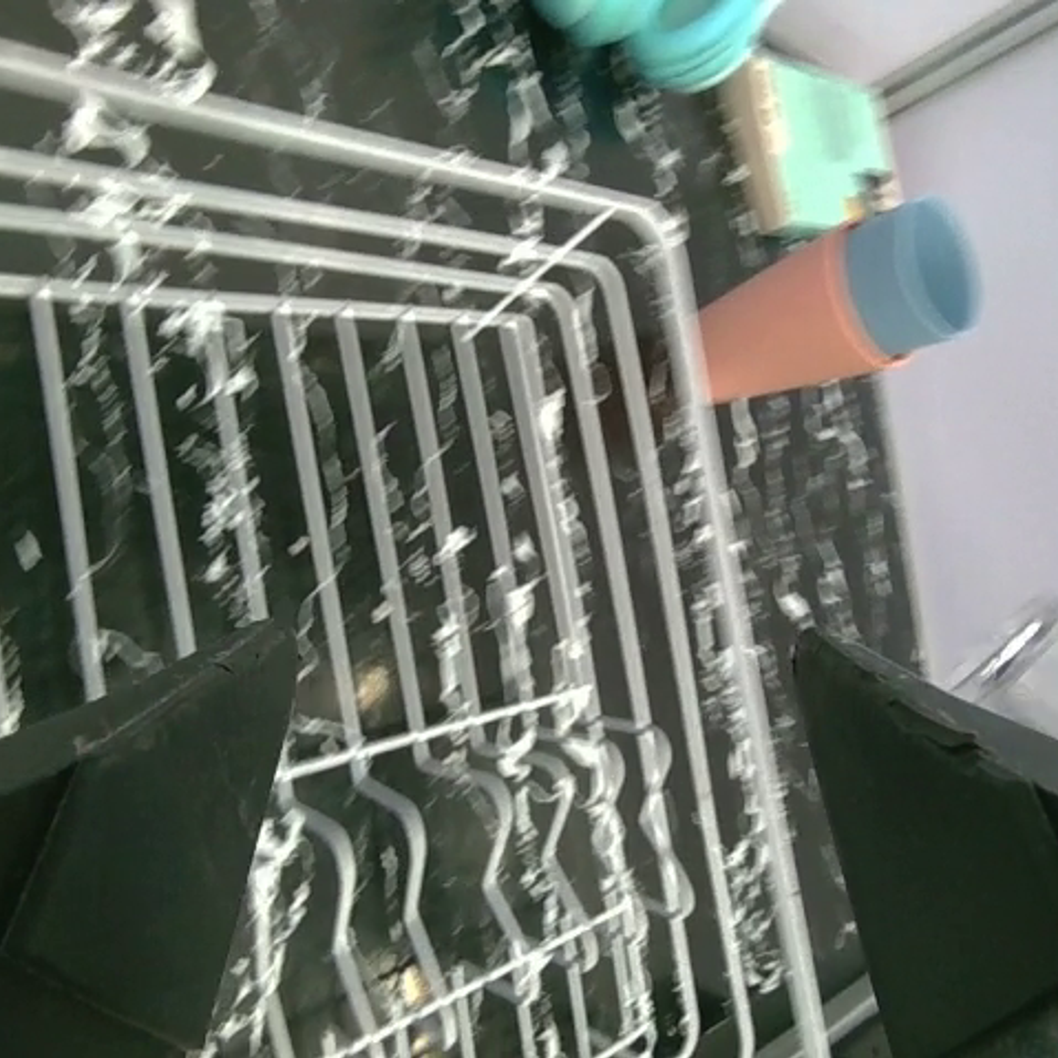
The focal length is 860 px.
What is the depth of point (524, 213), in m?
0.494
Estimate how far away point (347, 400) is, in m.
0.399
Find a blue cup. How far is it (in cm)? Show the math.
Pixel: (913, 274)
Edges: (886, 213), (937, 340)
Span in the image = sqrt((937 - 886)^2 + (340 - 213)^2) = 137 px
Actual span: about 7.2 cm
Distance = focal length * actual span / span in the image = 860 * 7.2 / 137 = 45.2 cm
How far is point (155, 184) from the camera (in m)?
0.354
